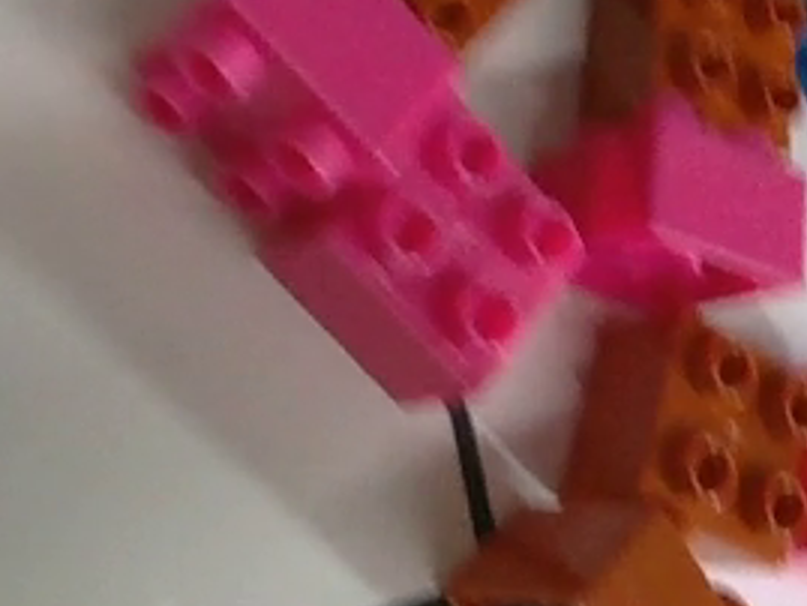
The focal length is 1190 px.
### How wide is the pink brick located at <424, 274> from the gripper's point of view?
Approx. 3.6 cm

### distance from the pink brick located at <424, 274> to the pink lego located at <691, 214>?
Approx. 4.1 cm

